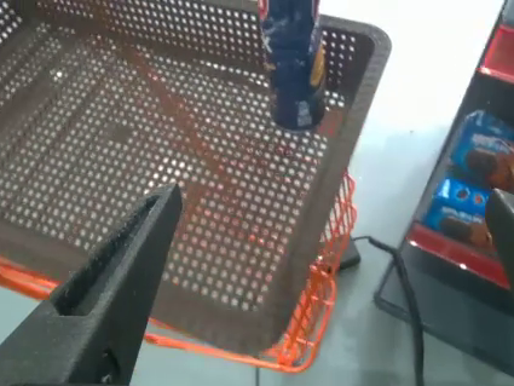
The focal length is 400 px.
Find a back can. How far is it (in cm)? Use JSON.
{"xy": [292, 32], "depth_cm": 33.8}
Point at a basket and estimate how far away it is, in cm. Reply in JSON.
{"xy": [92, 102], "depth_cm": 48.9}
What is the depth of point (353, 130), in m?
0.387
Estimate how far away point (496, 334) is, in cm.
102.2
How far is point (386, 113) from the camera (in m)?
1.440
